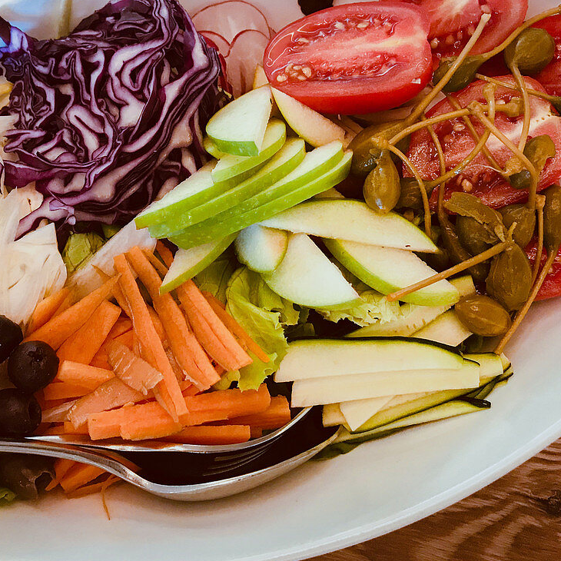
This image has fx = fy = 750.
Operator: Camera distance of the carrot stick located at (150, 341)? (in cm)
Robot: 25.4 centimeters.
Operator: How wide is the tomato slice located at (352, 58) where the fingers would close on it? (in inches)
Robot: 1.5 inches.
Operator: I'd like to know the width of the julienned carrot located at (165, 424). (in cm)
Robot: 1.1 centimeters.
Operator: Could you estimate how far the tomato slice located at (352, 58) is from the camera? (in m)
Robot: 0.271 meters.
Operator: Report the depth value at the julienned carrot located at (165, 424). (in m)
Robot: 0.249 meters.
